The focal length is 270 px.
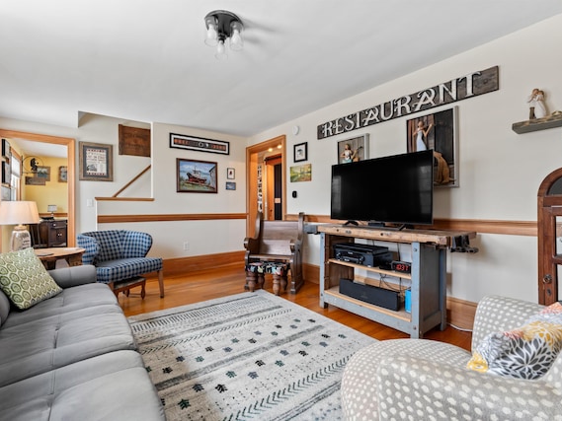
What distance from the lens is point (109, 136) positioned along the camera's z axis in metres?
4.09

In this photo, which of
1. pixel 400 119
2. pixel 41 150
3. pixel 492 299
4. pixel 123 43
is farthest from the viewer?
pixel 41 150

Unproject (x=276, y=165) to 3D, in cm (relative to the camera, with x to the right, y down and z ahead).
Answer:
(-13, -107, 626)

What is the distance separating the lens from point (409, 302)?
2142 mm

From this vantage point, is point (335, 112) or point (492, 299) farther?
point (335, 112)

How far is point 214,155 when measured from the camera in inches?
171

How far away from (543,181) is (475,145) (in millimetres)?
558

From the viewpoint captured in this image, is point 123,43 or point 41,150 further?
point 41,150

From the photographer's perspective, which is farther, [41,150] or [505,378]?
[41,150]

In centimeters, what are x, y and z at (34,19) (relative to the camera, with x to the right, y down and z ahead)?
(-156, -121, 160)

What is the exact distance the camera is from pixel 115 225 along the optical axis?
11.5 ft

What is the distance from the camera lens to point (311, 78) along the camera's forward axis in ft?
8.30

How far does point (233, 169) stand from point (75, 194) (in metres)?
2.38

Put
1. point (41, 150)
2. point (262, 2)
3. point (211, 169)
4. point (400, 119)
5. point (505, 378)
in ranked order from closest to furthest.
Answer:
point (505, 378) < point (262, 2) < point (400, 119) < point (211, 169) < point (41, 150)

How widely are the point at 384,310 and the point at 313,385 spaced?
1.00m

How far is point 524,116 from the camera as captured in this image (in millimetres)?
1911

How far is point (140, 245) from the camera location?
2.96 m

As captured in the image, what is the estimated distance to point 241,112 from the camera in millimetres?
3429

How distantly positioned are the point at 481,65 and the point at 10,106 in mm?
4789

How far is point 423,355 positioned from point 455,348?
0.21 m

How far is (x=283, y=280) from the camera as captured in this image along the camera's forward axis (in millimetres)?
3087

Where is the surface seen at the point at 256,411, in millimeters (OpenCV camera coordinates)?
(-121, 956, 1260)

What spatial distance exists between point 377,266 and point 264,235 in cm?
166
